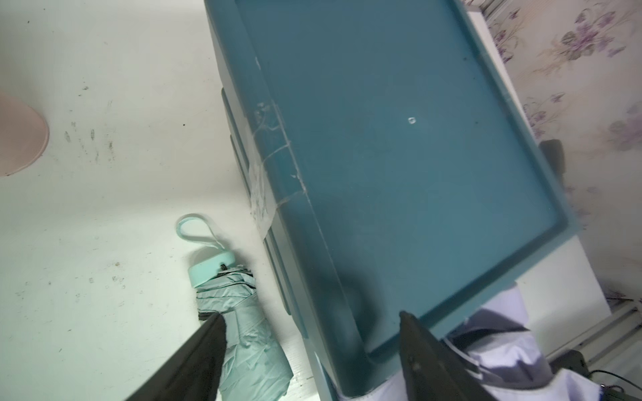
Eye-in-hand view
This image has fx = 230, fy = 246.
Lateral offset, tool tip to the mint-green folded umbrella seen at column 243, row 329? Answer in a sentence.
To be in line with the mint-green folded umbrella seen at column 243, row 329, the fingertips should slide 7.8 cm to the left.
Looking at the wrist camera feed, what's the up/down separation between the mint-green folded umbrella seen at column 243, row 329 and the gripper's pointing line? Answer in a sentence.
Viewed through the wrist-mounted camera, the mint-green folded umbrella seen at column 243, row 329 is displaced vertically from the gripper's boresight by 13.9 cm down.
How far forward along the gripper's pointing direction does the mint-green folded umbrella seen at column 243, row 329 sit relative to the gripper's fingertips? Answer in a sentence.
The approach-axis offset between the TCP and the mint-green folded umbrella seen at column 243, row 329 is 9.3 cm.
